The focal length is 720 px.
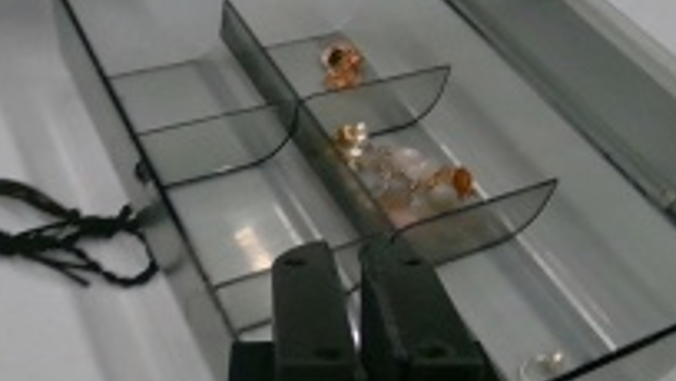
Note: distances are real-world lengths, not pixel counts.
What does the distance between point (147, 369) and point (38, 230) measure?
54mm

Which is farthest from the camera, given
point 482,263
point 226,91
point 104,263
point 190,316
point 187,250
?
point 226,91

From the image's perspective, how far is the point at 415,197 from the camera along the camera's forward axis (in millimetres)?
227

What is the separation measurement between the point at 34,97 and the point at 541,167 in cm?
17.3

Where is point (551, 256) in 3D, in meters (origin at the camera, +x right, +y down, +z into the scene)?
(0.067, 0.021, 0.233)

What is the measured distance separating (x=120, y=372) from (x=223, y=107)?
0.111 meters

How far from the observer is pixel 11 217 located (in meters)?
0.211

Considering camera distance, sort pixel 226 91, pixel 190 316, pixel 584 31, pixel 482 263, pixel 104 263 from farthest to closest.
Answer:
pixel 584 31 > pixel 226 91 > pixel 482 263 > pixel 104 263 > pixel 190 316

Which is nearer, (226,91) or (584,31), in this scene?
(226,91)

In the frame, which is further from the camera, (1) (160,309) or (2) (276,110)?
(2) (276,110)

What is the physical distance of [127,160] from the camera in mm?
194

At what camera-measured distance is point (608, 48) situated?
0.333m

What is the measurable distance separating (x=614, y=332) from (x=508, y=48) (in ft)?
0.308

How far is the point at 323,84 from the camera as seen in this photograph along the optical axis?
0.279 m

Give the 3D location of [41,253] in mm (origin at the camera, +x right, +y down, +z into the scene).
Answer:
(-86, 18, 203)

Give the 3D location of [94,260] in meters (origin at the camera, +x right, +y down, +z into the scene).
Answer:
(-0.070, 0.020, 0.201)

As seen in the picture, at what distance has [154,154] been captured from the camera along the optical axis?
0.707 feet

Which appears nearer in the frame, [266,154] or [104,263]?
[104,263]

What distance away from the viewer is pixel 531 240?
9.31 inches

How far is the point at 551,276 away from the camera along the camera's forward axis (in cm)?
23.0

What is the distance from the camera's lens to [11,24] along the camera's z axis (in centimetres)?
27.6

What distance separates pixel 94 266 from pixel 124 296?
12mm

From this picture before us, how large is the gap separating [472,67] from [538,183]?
5.1cm
